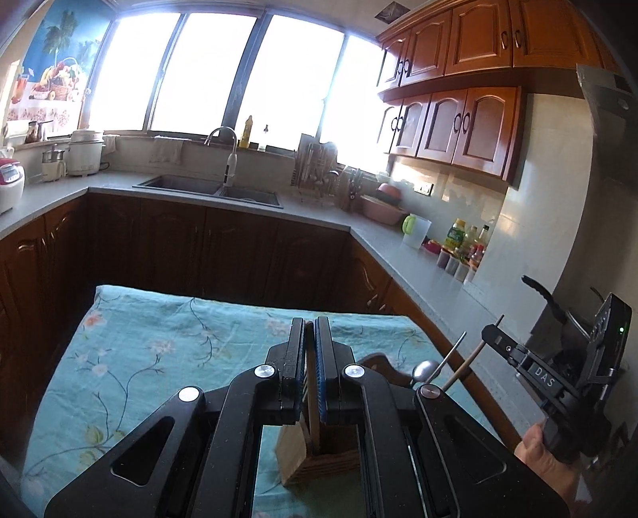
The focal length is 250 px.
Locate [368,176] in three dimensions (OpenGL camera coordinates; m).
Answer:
(0.416, 0.574, -1.563)

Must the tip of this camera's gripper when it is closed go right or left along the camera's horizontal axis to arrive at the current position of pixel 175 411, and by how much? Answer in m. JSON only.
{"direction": "left", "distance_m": 0.039}

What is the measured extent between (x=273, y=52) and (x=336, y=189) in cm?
118.2

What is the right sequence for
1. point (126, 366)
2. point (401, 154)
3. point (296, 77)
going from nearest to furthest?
point (126, 366), point (401, 154), point (296, 77)

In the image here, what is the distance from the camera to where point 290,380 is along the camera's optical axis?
7.8cm

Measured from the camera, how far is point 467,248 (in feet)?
3.33

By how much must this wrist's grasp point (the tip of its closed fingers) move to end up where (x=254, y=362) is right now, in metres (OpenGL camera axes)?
(-0.088, -0.134, -0.253)

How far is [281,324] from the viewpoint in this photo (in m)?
0.49

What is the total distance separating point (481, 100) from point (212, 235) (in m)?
1.39

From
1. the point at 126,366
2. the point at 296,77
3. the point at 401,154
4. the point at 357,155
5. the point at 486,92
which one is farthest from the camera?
the point at 357,155

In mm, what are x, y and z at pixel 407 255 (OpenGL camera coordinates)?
(445, 28, -1033)

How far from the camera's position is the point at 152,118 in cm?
133.3

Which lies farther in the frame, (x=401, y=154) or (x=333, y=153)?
(x=333, y=153)

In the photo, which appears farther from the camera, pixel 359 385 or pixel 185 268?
pixel 185 268

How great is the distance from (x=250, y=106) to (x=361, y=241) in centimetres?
126.6

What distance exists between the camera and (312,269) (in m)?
1.28

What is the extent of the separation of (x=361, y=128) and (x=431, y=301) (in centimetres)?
155.2

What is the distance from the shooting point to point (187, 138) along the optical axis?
1.44m

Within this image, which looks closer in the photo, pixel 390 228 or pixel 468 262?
pixel 468 262

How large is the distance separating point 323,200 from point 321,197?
3.0cm

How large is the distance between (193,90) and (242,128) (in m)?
0.55

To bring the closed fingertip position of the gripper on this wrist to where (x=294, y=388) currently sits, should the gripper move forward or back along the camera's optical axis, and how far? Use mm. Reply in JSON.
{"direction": "back", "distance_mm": 55}

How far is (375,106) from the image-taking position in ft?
5.18

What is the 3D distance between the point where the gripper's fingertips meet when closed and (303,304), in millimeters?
1254

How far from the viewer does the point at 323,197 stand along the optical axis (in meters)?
1.51

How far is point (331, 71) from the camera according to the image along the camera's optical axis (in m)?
1.45

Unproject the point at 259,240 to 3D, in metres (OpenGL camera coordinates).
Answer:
(-0.227, 0.103, -1.167)
